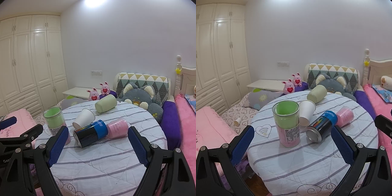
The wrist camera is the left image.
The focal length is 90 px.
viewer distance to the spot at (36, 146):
28 cm.
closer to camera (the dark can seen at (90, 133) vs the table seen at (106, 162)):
The table.
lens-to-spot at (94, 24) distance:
124 cm.
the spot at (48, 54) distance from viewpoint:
167 cm.
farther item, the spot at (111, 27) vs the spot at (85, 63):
The spot at (85, 63).
